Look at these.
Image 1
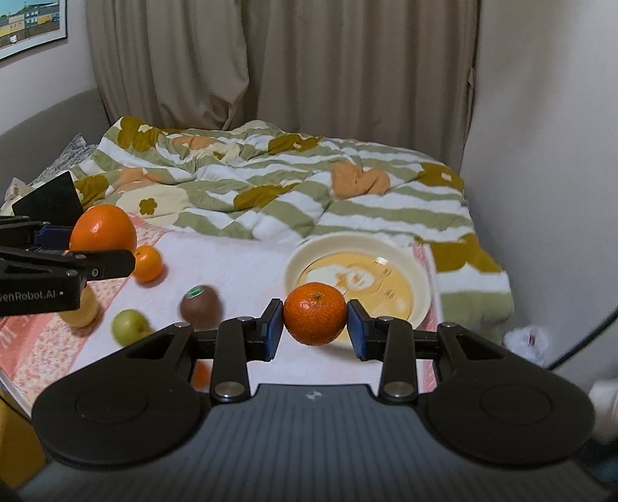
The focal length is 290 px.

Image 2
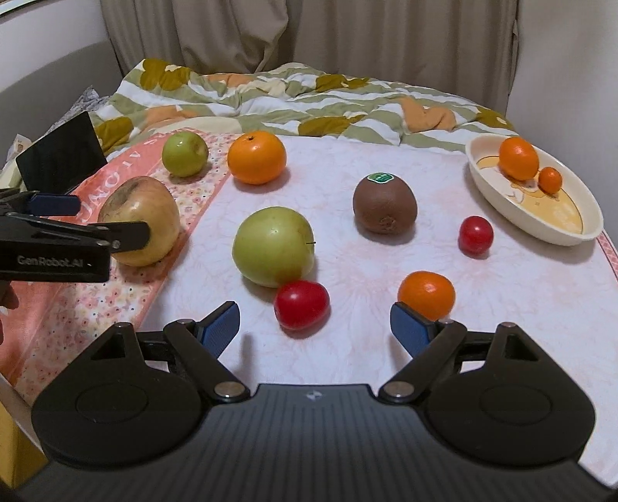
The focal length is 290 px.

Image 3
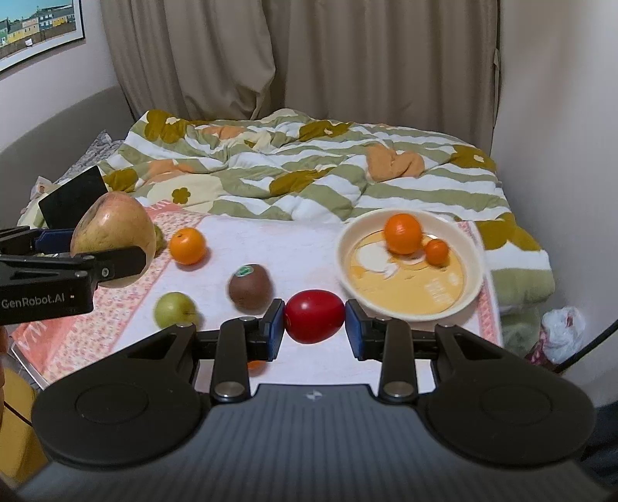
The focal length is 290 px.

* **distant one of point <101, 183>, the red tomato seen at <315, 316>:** Point <101, 183>.
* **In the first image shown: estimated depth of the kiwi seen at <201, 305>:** 33.0 cm.
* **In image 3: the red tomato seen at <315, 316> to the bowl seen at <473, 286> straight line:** 27.2 cm.
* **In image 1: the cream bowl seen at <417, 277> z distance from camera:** 39.0 cm.
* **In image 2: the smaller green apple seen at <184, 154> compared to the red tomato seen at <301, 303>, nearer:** The red tomato.
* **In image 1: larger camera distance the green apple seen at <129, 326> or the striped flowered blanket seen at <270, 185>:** The striped flowered blanket.
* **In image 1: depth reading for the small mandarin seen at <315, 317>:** 13.0 cm.
